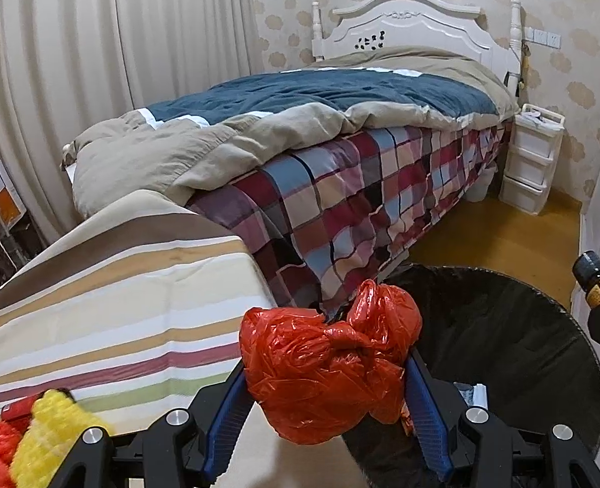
For this photo, is the black-lined trash bin located at [526, 344] or the plaid sheet located at [375, 193] closer to the camera?
=> the black-lined trash bin
Please report the distance between the lens and the striped bed located at [99, 304]. Give it in metres. Round it.
=> about 0.22 metres
Say which is nearer to the lens: the crumpled red plastic bag located at [325, 367] or the spot at pixel [520, 212].
=> the crumpled red plastic bag located at [325, 367]
With the spot at pixel [379, 479] as zero, what's the depth of the spot at pixel [222, 278] in metres? Round it.
=> about 0.07 metres
I'd like to know the distance between the crumpled red plastic bag located at [325, 367] and the striped bed located at [99, 304]. Give it in metres. Round it.
=> about 0.22 metres
Estimate, in the real 3D scene, the distance from the black-lined trash bin located at [526, 344] to the spot at pixel [520, 212]. Give it in metres. Round it.
=> about 1.50 metres
between the spot at pixel [497, 408] and the spot at pixel [550, 208] which is further from camera
=> the spot at pixel [550, 208]
